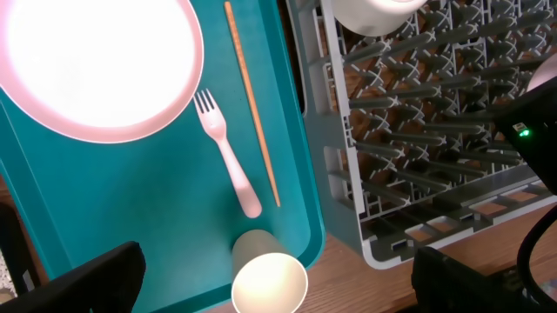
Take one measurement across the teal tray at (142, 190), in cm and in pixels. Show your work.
Actual span ≈ 30.1 cm
Opposite edges: (26, 226), (299, 113)
Span in pixels = sqrt((299 - 26)^2 + (226 - 113)^2) = 295 px
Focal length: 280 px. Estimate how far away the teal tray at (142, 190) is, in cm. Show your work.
Depth = focal length * actual span / span in pixels = 280 * 30.1 / 295 = 28.6 cm
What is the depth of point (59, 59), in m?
0.268
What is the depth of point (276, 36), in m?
0.311
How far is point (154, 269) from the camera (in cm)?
32.6
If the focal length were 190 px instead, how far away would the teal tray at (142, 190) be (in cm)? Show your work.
Depth = focal length * actual span / span in pixels = 190 * 30.1 / 295 = 19.4 cm
